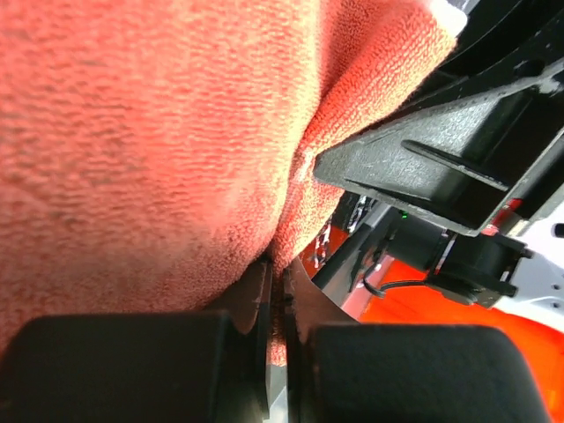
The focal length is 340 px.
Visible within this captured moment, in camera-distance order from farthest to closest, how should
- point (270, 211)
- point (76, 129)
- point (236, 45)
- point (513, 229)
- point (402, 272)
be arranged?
1. point (402, 272)
2. point (513, 229)
3. point (270, 211)
4. point (236, 45)
5. point (76, 129)

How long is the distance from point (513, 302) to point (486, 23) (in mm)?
325

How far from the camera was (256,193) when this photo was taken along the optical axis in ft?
0.361

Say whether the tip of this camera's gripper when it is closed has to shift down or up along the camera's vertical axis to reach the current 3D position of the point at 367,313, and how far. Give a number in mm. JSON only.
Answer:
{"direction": "down", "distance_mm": 178}

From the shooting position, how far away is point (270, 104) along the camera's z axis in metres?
0.100

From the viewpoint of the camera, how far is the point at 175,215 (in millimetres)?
89

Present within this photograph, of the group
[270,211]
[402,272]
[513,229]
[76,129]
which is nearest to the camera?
[76,129]

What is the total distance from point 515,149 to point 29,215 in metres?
0.154

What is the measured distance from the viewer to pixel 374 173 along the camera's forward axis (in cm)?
13.0

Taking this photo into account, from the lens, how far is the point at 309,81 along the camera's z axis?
0.352 feet

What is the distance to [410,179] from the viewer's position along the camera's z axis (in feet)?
0.446

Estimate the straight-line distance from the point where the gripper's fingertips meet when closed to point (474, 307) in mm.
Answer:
617

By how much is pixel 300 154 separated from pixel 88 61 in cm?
7.3

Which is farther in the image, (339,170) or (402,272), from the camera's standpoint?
(402,272)

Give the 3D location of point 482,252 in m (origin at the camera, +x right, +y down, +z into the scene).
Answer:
(0.224, 0.043, 0.384)

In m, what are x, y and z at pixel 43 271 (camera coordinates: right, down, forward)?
(-0.049, 0.012, 0.070)

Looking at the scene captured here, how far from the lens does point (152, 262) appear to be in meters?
0.091

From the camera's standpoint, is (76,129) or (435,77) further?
(435,77)

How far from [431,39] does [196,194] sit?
84mm

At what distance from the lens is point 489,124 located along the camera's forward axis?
0.128 meters

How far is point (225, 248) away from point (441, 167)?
9.0 cm

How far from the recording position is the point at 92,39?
6.0 centimetres

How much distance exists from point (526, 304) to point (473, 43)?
0.326 metres

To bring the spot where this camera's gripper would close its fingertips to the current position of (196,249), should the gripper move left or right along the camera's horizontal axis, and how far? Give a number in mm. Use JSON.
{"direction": "left", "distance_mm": 23}

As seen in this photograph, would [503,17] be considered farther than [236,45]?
Yes

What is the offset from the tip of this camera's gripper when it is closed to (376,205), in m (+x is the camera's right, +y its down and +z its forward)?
(0.103, -0.029, 0.224)

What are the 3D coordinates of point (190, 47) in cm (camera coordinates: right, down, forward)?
(-2.1, -3.7, 7.6)
